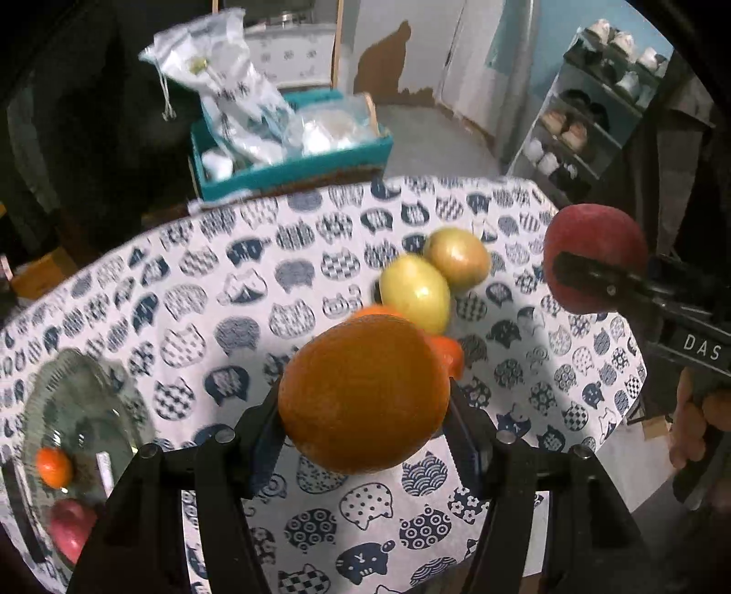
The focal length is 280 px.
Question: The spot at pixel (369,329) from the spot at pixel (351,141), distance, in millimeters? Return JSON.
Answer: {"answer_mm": 483}

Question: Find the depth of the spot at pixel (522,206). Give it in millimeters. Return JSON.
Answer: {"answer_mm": 377}

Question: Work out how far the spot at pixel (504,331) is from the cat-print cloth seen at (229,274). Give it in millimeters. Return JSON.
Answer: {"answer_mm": 301}

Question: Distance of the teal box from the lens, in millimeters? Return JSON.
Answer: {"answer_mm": 398}

